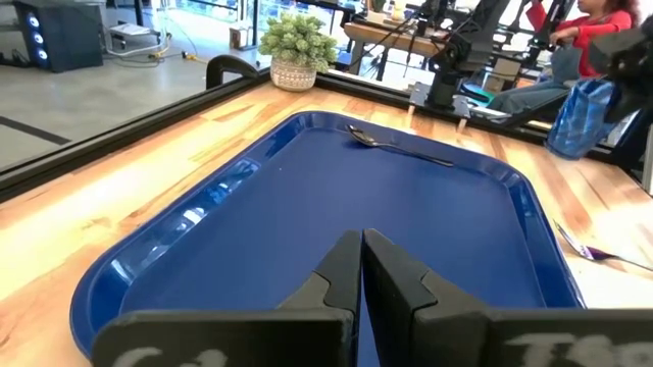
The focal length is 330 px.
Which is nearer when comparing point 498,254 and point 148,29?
point 498,254

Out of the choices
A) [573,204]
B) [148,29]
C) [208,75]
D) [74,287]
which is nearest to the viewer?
[74,287]

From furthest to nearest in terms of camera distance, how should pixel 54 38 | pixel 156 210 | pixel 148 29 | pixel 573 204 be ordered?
pixel 148 29 > pixel 54 38 > pixel 573 204 > pixel 156 210

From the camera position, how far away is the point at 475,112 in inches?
27.29

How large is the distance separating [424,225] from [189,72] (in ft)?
9.467

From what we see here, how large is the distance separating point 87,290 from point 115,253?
32mm

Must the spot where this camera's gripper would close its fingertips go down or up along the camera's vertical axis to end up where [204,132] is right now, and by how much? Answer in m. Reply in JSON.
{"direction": "up", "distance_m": 0.095}

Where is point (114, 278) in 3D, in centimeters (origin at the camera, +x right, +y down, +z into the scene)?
(-14.8, 6.4, 22.5)

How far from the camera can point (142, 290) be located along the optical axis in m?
0.234

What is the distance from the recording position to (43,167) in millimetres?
309

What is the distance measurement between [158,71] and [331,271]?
3060 mm

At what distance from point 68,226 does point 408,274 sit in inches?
12.17

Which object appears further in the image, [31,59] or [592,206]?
[31,59]

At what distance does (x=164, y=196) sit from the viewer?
32.7 cm

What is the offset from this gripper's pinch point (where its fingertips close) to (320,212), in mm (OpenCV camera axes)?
(-19, 8, 238)

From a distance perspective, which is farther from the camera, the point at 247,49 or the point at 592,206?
the point at 247,49

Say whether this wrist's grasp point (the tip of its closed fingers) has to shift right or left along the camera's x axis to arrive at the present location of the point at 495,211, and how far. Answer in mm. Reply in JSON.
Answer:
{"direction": "right", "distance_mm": 195}

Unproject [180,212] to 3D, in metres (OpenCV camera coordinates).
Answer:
(-0.130, 0.023, 0.286)

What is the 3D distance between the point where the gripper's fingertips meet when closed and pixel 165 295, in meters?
0.187

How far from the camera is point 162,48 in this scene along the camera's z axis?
3083 millimetres

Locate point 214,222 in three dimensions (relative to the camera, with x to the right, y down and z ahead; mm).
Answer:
(-107, 34, 306)

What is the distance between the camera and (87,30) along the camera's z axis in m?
2.401

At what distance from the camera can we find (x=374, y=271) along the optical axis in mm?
84

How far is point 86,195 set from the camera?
0.308m

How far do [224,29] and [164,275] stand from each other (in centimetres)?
417.2

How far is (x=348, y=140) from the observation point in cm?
51.0

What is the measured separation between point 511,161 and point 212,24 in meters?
4.069
